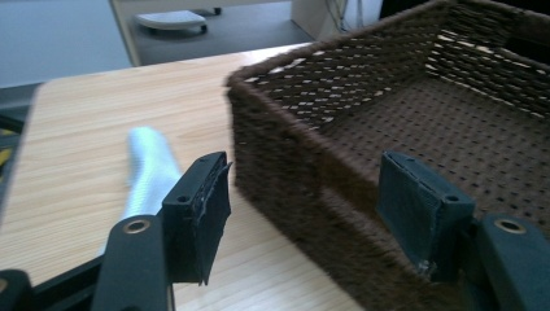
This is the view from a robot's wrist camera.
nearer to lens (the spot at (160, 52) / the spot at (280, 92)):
the spot at (280, 92)
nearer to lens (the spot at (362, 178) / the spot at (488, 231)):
the spot at (488, 231)
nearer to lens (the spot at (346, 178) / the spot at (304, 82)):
the spot at (346, 178)
